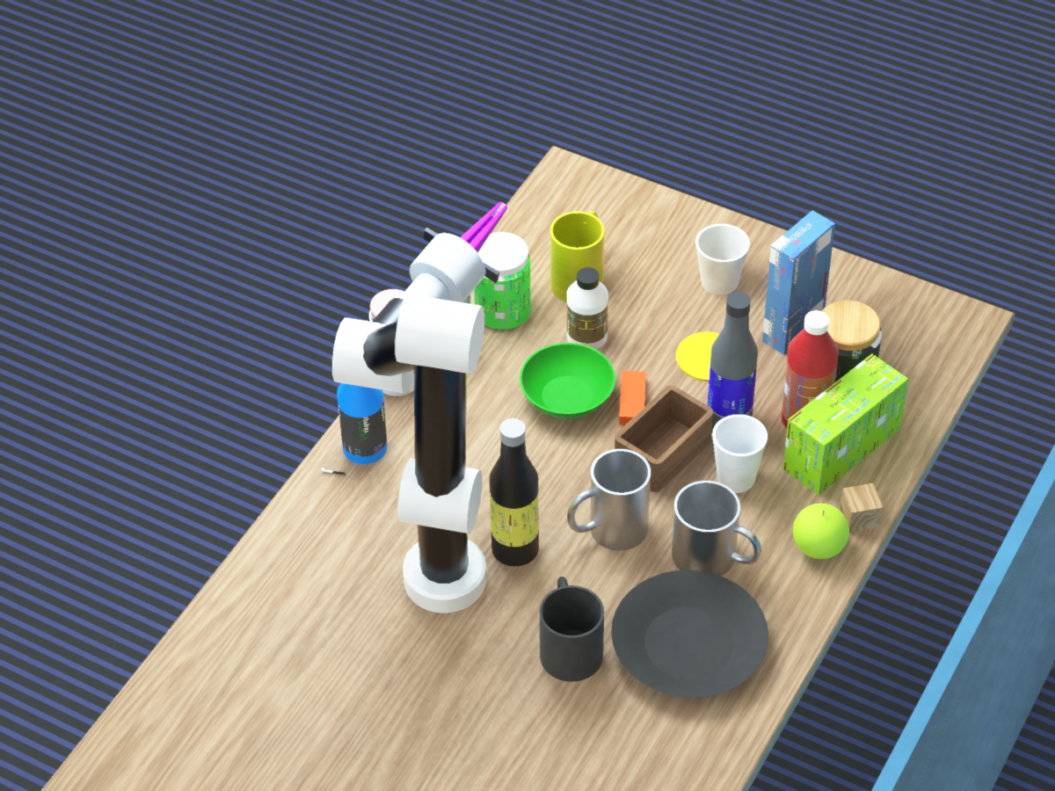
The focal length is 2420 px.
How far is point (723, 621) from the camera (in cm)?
296.7
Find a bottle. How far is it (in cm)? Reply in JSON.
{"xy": [733, 363], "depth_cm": 306.3}
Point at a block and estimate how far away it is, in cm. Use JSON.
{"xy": [631, 395], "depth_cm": 319.9}
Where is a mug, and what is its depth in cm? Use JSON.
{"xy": [709, 529], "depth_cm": 306.3}
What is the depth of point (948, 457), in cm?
409.7
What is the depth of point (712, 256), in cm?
335.7
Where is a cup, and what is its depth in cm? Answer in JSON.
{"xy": [721, 257], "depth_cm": 336.1}
